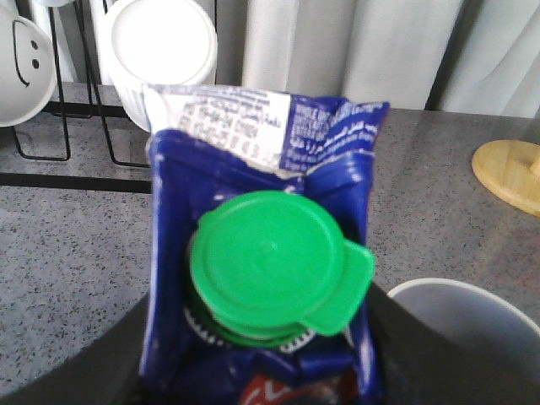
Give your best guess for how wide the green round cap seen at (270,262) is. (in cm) 3.4
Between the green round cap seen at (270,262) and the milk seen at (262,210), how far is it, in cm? 1.0
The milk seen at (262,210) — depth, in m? 0.081
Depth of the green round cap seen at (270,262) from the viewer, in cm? 7.7
